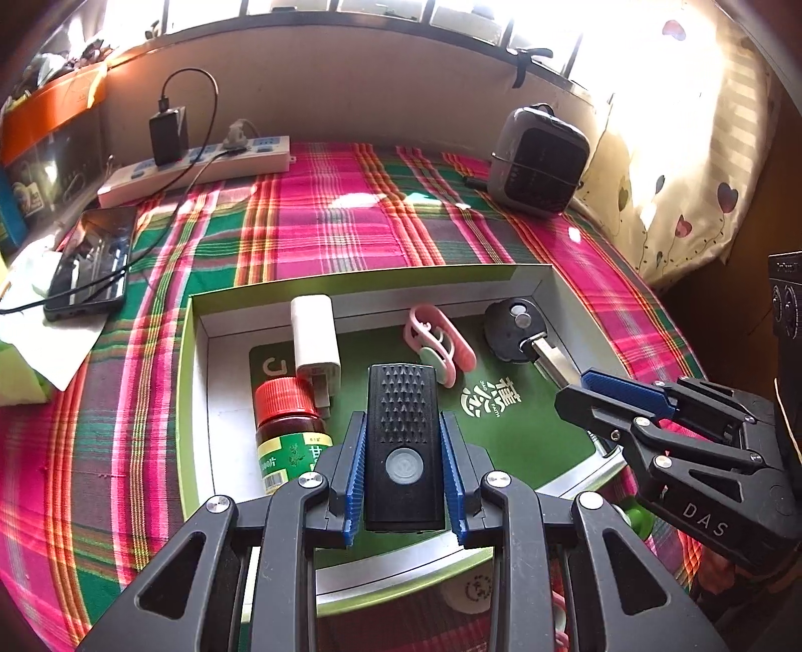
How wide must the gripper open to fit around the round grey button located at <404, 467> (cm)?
1.3 cm
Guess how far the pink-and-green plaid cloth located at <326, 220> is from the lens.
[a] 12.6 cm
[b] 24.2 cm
[b] 24.2 cm
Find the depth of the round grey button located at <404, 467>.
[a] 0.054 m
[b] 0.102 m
[b] 0.102 m
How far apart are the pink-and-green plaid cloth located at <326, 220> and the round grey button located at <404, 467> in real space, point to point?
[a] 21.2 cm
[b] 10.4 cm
[a] 21.2 cm
